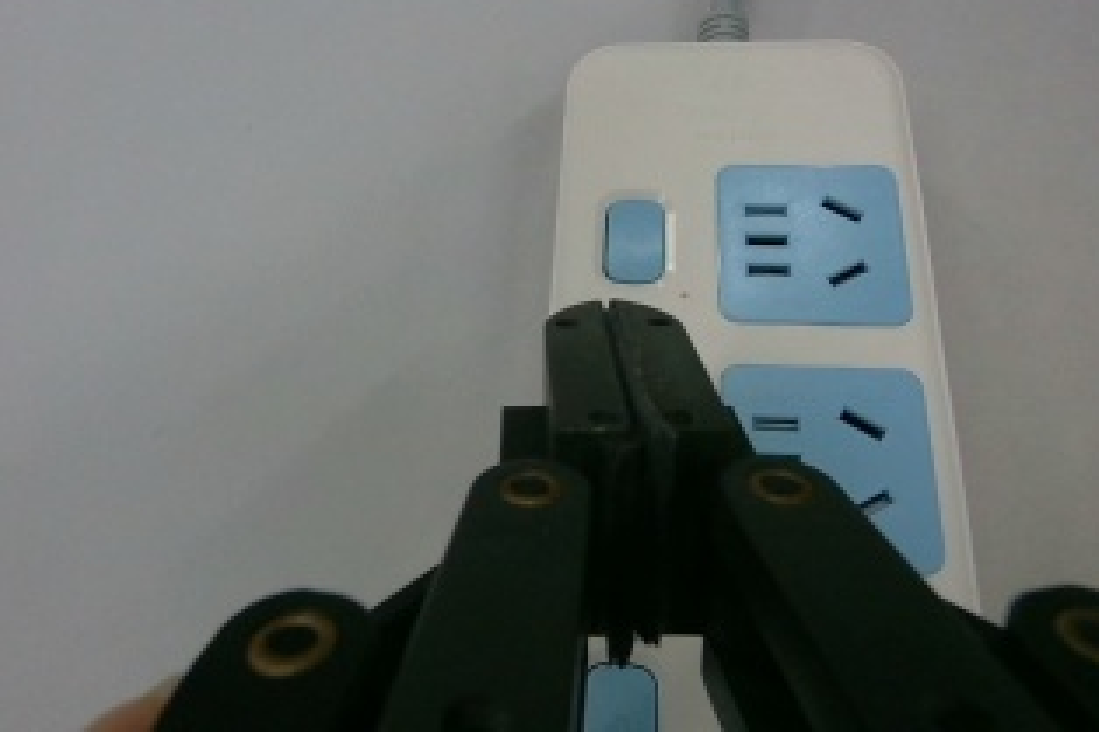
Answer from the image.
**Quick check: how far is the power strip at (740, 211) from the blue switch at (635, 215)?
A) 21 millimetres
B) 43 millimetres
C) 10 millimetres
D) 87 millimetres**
A

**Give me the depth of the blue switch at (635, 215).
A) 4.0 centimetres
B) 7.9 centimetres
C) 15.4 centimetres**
C

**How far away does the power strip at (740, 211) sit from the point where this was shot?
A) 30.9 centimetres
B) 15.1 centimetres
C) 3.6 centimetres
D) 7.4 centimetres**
B

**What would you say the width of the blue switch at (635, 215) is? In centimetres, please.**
1.1 centimetres.

